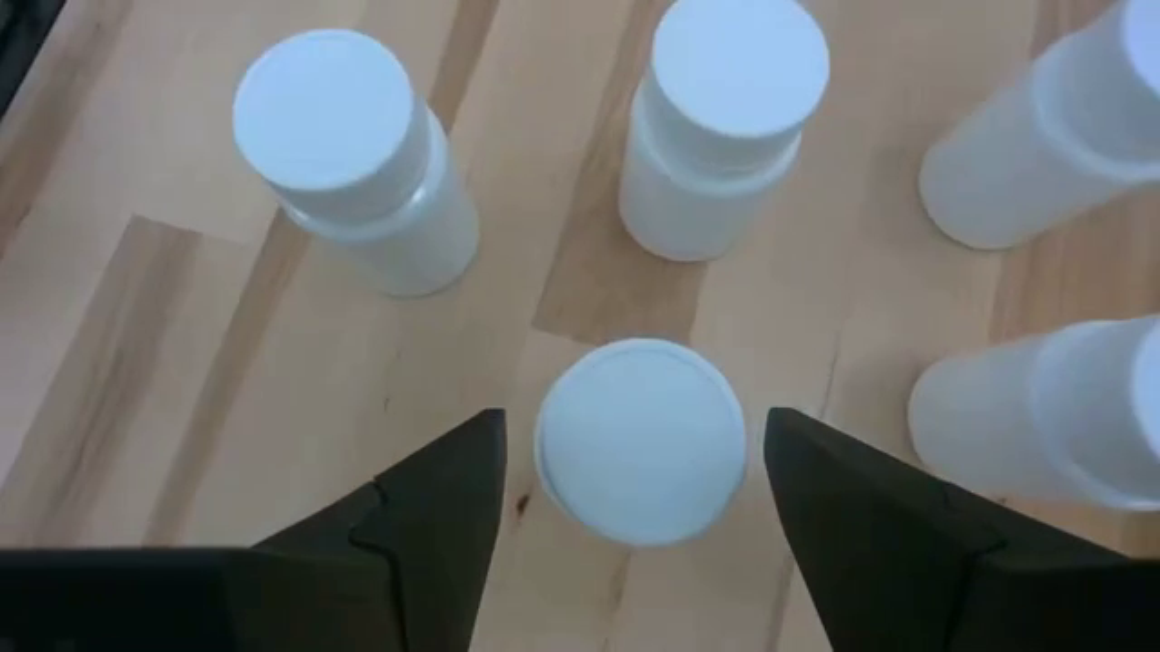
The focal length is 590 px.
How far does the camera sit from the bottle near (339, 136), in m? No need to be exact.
About 0.11 m

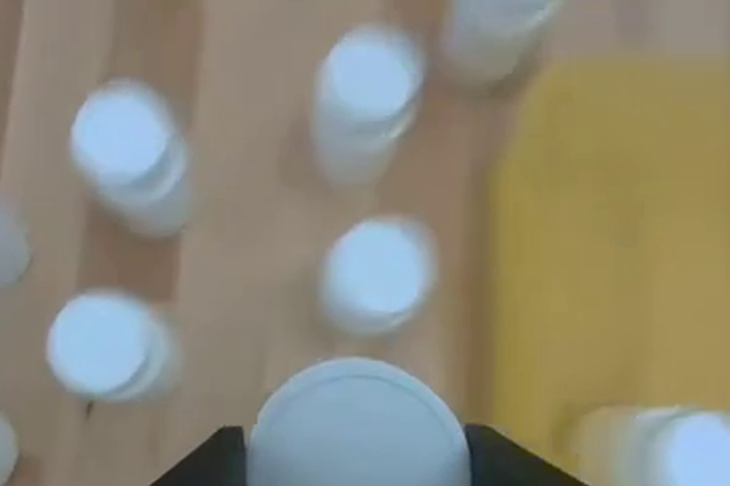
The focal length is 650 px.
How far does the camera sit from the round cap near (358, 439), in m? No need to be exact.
About 0.10 m

